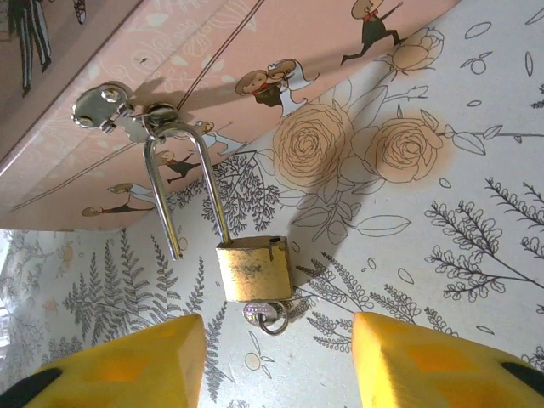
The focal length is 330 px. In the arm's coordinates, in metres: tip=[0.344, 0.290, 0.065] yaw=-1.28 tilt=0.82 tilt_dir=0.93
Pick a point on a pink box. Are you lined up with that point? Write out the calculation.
Pink box: at (213, 59)
Where the gripper would land, going straight down: (343, 309)
Offset right in the picture ≈ -0.016 m
Offset up in the picture ≈ 0.085 m
Picture right, in the arm's axes = (cos(yaw), sin(yaw)) = (cos(-1.28), sin(-1.28)) = (0.287, -0.958)
Picture up, in the arm's axes = (-sin(yaw), cos(yaw)) = (0.958, 0.287)
Move = offset right · picture right + offset up · picture up = -0.016 · (0.287, -0.958) + 0.085 · (0.958, 0.287) = (0.077, 0.040) m
New position = tip + move = (0.344, 0.290) + (0.077, 0.040) = (0.421, 0.330) m
Distance to move = √(0.077² + 0.040²) = 0.087 m
Lined up (within 0.02 m)? 0.087 ≥ 0.02, so no
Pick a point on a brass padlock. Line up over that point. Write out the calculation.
Brass padlock: at (252, 269)
Where the gripper would land, going straight down: (343, 309)
Offset right in the picture ≈ -0.030 m
Offset up in the picture ≈ 0.017 m
Picture right, in the arm's axes = (cos(yaw), sin(yaw)) = (cos(-1.28), sin(-1.28)) = (0.287, -0.958)
Picture up, in the arm's axes = (-sin(yaw), cos(yaw)) = (0.958, 0.287)
Move = offset right · picture right + offset up · picture up = -0.030 · (0.287, -0.958) + 0.017 · (0.958, 0.287) = (0.008, 0.034) m
New position = tip + move = (0.344, 0.290) + (0.008, 0.034) = (0.352, 0.324) m
Distance to move = √(0.008² + 0.034²) = 0.035 m
Lined up to begin with (within 0.02 m)? 0.035 ≥ 0.02, so no
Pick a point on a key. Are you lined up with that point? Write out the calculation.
Key: at (268, 317)
Where the gripper would land, going straight down: (343, 309)
Offset right in the picture ≈ -0.035 m
Offset up in the picture ≈ -0.004 m
Picture right, in the arm's axes = (cos(yaw), sin(yaw)) = (cos(-1.28), sin(-1.28)) = (0.287, -0.958)
Picture up, in the arm's axes = (-sin(yaw), cos(yaw)) = (0.958, 0.287)
Move = offset right · picture right + offset up · picture up = -0.035 · (0.287, -0.958) + (-0.004) · (0.958, 0.287) = (-0.014, 0.032) m
New position = tip + move = (0.344, 0.290) + (-0.014, 0.032) = (0.330, 0.322) m
Distance to move = √((-0.014)² + 0.032²) = 0.035 m
Lined up (within 0.02 m)? 0.035 ≥ 0.02, so no
